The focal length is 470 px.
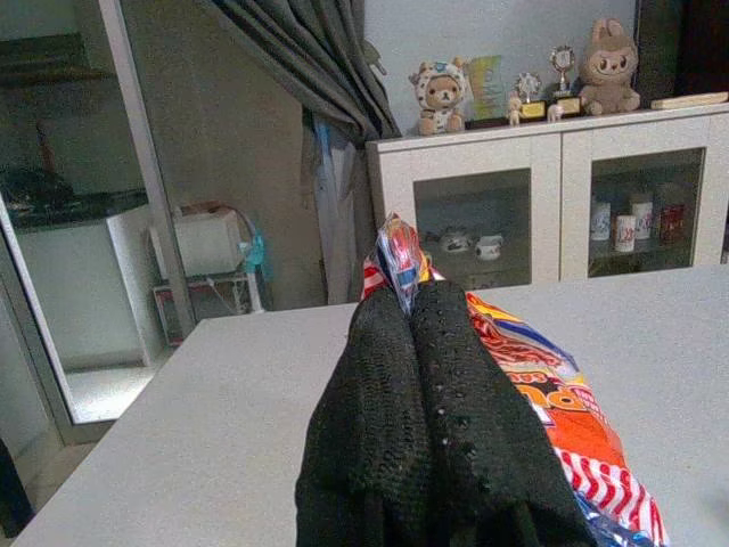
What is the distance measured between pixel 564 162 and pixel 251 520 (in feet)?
2.71

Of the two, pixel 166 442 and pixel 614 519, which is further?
pixel 166 442

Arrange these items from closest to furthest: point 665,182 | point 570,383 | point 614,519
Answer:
point 614,519
point 570,383
point 665,182

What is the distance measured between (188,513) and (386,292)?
0.27 meters

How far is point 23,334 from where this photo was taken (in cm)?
118.2

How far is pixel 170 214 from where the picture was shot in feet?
3.91

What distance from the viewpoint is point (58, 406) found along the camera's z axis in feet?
4.12

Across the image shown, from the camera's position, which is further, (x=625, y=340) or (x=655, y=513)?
(x=625, y=340)

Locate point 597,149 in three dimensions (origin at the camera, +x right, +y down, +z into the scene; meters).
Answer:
(0.433, -0.232, 0.874)

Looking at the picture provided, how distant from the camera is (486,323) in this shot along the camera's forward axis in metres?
0.15

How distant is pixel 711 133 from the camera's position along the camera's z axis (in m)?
0.87

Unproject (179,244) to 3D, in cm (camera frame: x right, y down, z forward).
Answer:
(-51.2, -7.5, 124.4)

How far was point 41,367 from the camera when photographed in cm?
121.6

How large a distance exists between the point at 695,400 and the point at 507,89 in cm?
88.8

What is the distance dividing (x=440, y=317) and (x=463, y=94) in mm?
1040

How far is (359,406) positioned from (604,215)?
104.0 centimetres

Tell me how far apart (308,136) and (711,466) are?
1.02 m

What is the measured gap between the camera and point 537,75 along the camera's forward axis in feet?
3.48

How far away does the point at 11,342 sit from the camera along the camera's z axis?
3.777 ft

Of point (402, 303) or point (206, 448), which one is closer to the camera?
point (402, 303)

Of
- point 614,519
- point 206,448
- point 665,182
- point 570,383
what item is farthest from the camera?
point 665,182

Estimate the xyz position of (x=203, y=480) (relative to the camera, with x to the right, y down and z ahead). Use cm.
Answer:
(-11.3, 14.1, 31.2)

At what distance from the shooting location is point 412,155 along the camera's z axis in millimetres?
857
